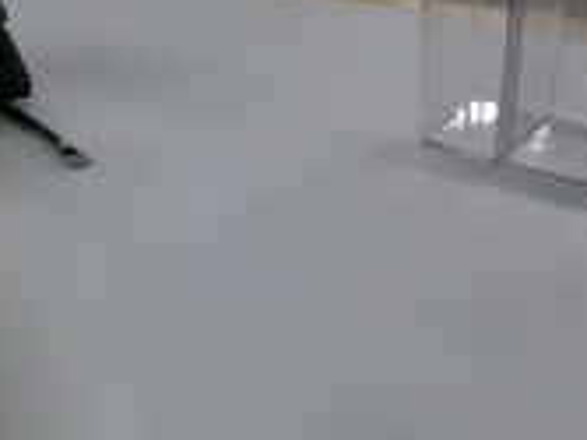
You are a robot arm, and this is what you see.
point (304, 103) depth value: 16.6 inches
lens-to-point (500, 262) distance: 11.3 inches
point (19, 142) camera distance: 15.7 inches
point (188, 89) / point (557, 36) distance: 8.6 inches
estimated depth of point (8, 244): 12.4 inches
point (370, 262) depth estimate: 11.5 inches
3D dist point (8, 244) to point (500, 262): 7.8 inches
